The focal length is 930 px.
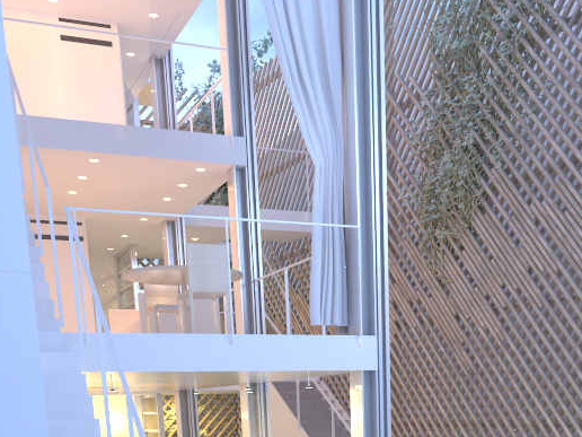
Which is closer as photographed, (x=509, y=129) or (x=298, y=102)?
(x=298, y=102)

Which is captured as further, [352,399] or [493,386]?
[493,386]

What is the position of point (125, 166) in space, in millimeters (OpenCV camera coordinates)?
(-1038, -275, 6751)

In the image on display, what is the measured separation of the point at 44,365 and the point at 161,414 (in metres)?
5.31

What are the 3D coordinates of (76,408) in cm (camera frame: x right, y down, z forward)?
(-89, 72, 394)

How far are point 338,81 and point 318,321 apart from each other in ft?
3.53

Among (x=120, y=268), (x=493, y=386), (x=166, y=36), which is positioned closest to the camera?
(x=493, y=386)

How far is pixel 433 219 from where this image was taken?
7385 millimetres

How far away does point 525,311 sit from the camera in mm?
6412

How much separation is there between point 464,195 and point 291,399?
95.9 inches

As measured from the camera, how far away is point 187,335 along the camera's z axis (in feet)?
14.8

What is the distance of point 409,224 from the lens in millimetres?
7718

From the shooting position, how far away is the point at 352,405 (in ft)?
16.0

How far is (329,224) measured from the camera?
4817 mm

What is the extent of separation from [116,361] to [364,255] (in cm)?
178

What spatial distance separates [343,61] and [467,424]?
9.24 ft

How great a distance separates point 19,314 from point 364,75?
2965mm

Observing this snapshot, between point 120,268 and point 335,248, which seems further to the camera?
point 120,268

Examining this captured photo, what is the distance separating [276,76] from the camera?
1002 cm

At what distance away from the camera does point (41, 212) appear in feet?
26.6

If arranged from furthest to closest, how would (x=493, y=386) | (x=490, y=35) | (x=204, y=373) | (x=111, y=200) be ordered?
(x=111, y=200) > (x=490, y=35) > (x=493, y=386) > (x=204, y=373)

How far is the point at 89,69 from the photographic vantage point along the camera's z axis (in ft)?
25.9

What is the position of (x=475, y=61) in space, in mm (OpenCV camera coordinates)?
(1244, -963, 7218)
